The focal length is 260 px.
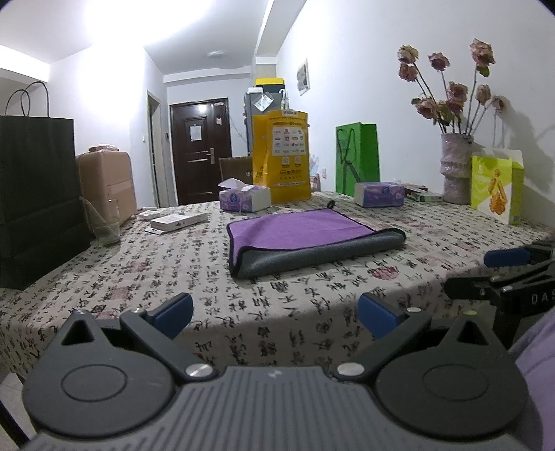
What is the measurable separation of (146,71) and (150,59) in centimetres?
35.5

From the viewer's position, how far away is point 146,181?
10.337 feet

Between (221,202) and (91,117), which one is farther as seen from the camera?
(91,117)

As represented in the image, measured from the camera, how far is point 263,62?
3.489 meters

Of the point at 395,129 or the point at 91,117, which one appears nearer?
the point at 395,129

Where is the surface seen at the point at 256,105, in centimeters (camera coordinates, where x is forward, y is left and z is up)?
(314.6, 25.7, 166.0)

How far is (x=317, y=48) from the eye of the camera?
189.4 cm

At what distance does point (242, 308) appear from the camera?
0.903 ft

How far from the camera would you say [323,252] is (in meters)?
0.377

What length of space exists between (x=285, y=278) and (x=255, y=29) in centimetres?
371.2

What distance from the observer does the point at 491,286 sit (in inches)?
4.89

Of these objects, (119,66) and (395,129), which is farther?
(119,66)

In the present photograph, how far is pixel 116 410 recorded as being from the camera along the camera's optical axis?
1.47 inches

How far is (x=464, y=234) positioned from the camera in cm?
44.1

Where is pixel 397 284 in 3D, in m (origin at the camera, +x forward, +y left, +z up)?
(0.297, -0.152, -0.067)

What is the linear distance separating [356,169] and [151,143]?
11.956ft

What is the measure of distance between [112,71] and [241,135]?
9.178 feet

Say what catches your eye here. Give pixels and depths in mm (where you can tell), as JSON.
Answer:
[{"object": "black paper bag", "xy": [38, 198]}, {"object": "green box", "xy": [496, 187], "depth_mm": 514}, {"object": "yellow bag", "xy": [281, 156], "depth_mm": 797}, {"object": "glass", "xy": [104, 222]}, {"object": "purple towel", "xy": [298, 229], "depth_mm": 535}, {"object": "green bag", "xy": [357, 158], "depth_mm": 852}]
